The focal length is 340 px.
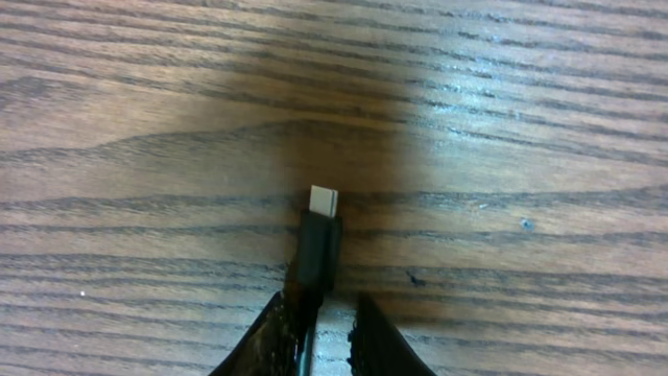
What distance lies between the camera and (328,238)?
3.53 inches

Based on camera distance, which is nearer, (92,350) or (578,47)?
(578,47)

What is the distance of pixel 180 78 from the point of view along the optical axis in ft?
0.301

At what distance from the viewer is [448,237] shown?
92mm

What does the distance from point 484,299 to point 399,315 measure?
0.079 feet

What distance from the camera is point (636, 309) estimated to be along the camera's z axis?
9.0cm

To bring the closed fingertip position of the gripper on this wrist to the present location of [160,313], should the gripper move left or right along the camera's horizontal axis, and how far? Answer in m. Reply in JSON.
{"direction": "left", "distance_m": 0.053}

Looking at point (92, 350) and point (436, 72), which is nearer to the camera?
point (436, 72)

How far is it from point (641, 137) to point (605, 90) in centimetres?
1.5

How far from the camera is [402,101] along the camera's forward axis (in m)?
0.087

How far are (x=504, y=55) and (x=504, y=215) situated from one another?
0.133 ft

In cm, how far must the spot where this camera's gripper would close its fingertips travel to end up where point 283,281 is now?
1.6

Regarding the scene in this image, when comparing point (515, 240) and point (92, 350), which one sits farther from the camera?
point (92, 350)

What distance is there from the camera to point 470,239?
9.1cm

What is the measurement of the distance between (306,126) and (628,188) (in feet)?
0.275

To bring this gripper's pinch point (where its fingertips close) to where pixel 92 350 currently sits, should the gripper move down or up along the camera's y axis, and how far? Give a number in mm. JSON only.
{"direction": "down", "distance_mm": 19}

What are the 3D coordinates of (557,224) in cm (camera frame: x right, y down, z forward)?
(5.9, 1.0, 8.8)

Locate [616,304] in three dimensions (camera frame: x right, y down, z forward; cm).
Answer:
(7.7, 3.2, 9.0)

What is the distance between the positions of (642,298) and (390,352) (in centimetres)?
7.7

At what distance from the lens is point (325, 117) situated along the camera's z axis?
0.090 meters

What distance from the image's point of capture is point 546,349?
94 millimetres

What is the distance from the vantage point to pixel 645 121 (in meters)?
0.082

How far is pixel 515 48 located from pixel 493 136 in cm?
2.2

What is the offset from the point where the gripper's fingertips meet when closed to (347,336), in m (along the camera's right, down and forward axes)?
(0.005, 0.009, 0.004)

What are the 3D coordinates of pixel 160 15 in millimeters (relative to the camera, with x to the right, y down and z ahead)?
(-45, -46, 89)
